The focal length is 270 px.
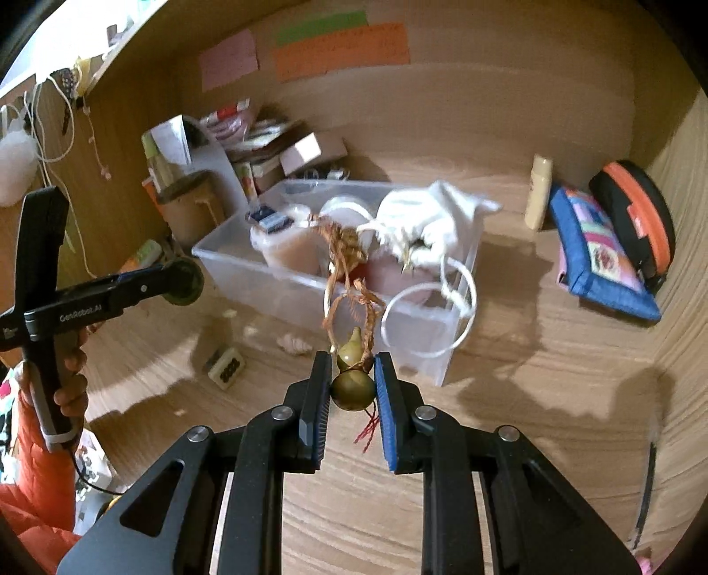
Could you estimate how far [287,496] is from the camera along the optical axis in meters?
0.14

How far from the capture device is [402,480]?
5.56 inches

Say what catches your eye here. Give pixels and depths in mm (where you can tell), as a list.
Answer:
- bin (230, 261): 213 mm
- white drawstring pouch (425, 221): 167 mm
- cream bottle (540, 190): 255 mm
- orange-rimmed black case (637, 221)
- small brass gourd charm (352, 380): 108 mm
- blue pouch (597, 256)

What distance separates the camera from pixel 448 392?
7.10 inches

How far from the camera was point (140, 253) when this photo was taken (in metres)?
0.38

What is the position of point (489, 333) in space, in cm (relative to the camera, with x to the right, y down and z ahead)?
(11.8, 3.3, 20.9)

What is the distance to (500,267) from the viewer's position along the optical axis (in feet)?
0.86

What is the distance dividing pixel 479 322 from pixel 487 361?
0.04 m

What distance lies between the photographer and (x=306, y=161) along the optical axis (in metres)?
0.34

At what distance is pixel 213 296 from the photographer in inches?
11.90

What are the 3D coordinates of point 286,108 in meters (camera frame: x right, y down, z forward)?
(-0.100, -0.296, 0.353)

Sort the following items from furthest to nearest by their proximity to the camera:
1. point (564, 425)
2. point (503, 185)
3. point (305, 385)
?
point (503, 185), point (564, 425), point (305, 385)

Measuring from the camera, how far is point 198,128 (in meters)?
0.27

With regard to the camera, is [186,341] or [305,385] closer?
[305,385]

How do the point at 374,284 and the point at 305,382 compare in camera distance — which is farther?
the point at 374,284

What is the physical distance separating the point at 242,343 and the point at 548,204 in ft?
1.28

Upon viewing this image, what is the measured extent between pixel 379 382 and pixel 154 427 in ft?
0.74

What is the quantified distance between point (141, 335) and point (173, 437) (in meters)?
0.17
